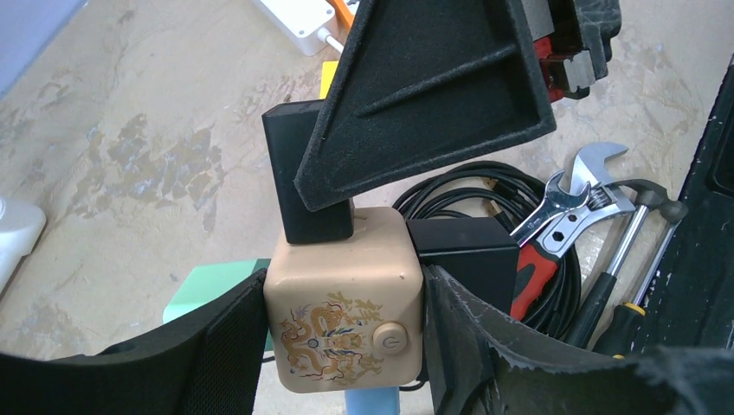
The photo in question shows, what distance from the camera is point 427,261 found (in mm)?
150

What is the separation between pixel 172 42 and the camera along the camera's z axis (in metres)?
0.437

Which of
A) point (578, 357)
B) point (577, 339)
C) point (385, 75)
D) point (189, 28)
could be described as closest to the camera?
point (578, 357)

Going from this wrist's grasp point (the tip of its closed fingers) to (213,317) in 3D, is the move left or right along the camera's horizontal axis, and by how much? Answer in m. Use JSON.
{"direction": "left", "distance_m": 0.032}

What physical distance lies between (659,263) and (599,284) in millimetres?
56

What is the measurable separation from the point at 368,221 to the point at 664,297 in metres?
0.279

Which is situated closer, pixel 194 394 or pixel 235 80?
pixel 194 394

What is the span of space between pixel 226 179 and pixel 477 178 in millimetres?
246

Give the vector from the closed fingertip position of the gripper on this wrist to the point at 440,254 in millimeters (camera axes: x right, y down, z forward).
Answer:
(35, -7, 2)

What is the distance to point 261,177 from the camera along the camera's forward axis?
0.371 meters

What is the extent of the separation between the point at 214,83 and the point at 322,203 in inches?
14.06

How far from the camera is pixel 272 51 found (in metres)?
0.415

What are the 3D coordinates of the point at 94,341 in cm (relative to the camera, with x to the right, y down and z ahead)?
(-25.9, 12.2, 34.2)

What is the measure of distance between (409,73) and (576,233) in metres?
0.258

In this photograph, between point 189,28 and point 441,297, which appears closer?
point 441,297

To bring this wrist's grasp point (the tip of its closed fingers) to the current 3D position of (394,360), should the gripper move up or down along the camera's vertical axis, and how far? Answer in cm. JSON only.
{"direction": "down", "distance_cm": 3.1}

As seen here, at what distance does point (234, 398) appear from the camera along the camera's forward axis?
0.101m

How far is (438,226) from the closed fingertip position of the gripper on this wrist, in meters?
0.045

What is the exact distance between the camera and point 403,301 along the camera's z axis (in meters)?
0.128

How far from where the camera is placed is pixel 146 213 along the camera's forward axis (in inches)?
14.73

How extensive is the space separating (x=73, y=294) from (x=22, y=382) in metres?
0.409

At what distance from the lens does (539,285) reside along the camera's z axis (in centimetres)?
28.9

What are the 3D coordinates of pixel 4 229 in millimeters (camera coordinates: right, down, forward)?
(-346, 18, 346)

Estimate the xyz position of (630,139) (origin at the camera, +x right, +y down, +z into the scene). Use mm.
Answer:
(236, -65, 337)

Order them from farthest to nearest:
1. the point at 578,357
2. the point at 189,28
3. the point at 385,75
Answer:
the point at 189,28 → the point at 385,75 → the point at 578,357

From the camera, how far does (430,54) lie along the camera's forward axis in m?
0.103

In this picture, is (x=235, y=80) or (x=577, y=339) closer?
(x=577, y=339)
